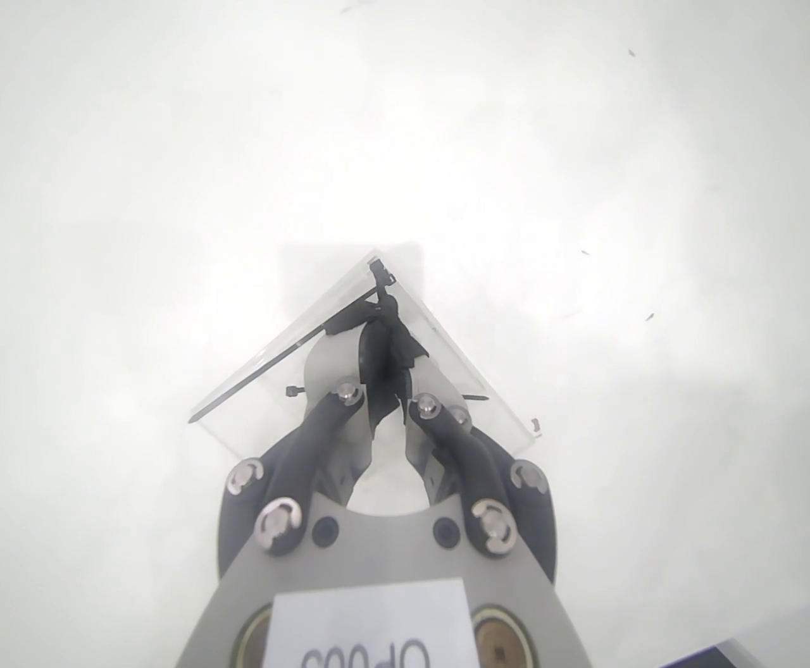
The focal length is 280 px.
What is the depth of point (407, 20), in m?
0.115
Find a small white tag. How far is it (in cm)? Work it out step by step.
Pixel: (412, 625)
Edge pixels: (268, 638), (471, 621)
Span in the image = √((471 − 268)² + (638 − 621)²) = 204 px
Physical span ≈ 3.3 cm
Depth = focal length × physical span / span in the image = 280 × 3.3 / 204 = 4.5 cm
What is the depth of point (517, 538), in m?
0.059
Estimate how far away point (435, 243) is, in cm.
13.3
